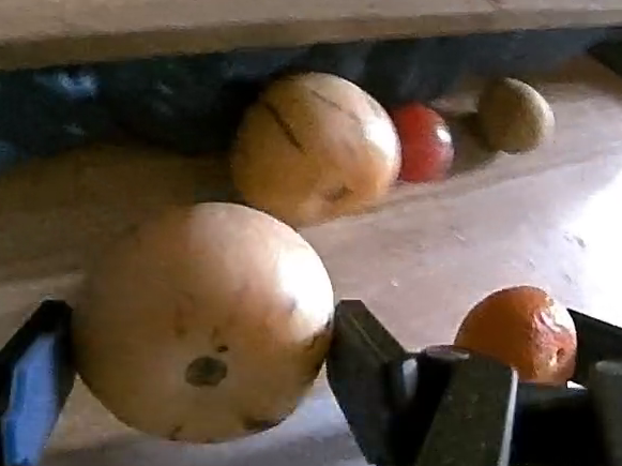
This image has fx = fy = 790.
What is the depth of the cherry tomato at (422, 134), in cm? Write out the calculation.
Actual size ≈ 2.6 cm
Edge pixels: (418, 104), (430, 181)
Size in the image = √((430 - 418)² + (181 - 104)²) = 78 px
Distance from the camera = focal length · actual size / size in the image = 790 · 2.6 / 78 = 26.3 cm
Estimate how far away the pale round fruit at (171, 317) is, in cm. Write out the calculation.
Actual size ≈ 4.5 cm
Edge pixels: (76, 305), (328, 338)
Size in the image = √((328 - 76)² + (338 - 305)²) = 254 px
Distance from the camera = focal length · actual size / size in the image = 790 · 4.5 / 254 = 14.0 cm
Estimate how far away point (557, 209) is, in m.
0.284
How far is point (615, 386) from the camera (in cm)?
8.4
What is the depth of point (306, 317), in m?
0.134
